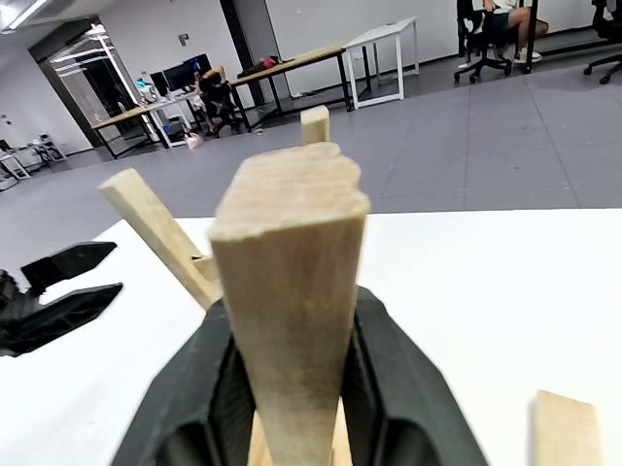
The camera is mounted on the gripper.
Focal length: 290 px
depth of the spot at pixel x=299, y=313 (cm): 5.8
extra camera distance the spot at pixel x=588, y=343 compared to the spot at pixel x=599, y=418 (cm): 4.3
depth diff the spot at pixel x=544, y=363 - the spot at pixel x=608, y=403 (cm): 3.8
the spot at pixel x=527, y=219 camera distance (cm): 38.5
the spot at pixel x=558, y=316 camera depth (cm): 28.3
